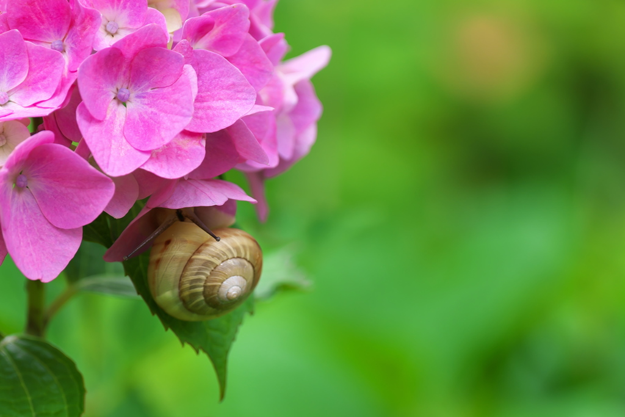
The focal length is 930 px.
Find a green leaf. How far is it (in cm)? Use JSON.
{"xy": [193, 331], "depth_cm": 21.8}
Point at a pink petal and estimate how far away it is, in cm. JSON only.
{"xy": [204, 193], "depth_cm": 19.2}
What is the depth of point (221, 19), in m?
0.199
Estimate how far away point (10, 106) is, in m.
0.186
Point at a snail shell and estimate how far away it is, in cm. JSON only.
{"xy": [202, 271], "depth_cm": 19.8}
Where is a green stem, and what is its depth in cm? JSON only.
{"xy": [35, 308], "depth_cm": 23.3}
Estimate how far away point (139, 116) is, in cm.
18.9
